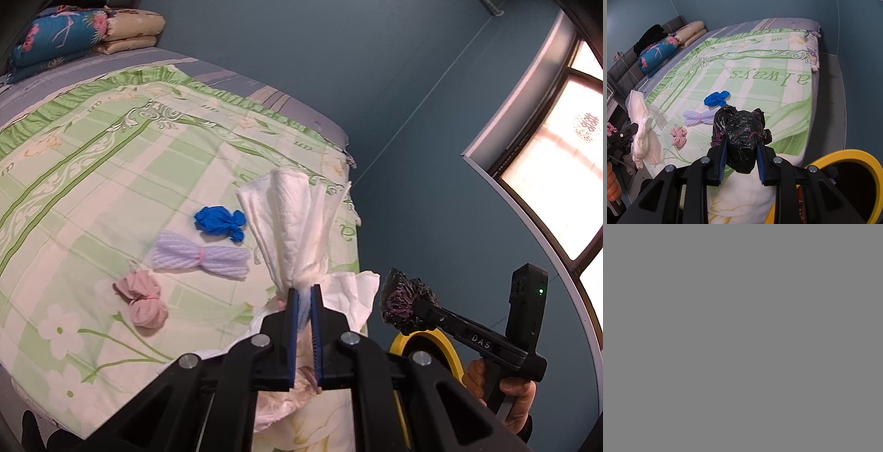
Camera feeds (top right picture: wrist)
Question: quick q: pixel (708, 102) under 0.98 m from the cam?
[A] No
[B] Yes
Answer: B

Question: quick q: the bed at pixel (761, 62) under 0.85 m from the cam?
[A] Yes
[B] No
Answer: A

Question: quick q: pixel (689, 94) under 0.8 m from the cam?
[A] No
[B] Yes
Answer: B

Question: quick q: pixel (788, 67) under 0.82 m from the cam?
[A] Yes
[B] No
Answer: A

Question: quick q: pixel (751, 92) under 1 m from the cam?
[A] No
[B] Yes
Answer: B

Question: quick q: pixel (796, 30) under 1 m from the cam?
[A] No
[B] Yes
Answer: B

